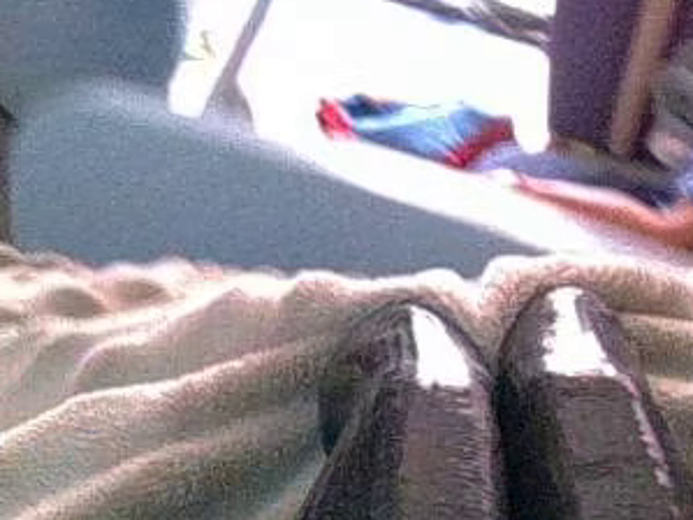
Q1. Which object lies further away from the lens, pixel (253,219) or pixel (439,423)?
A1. Pixel (253,219) is farther.

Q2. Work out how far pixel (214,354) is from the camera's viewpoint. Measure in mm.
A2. Roughly 125 millimeters.

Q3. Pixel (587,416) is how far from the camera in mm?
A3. The camera is 71 millimeters from pixel (587,416).

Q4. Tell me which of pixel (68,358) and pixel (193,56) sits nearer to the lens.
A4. Closer: pixel (68,358)

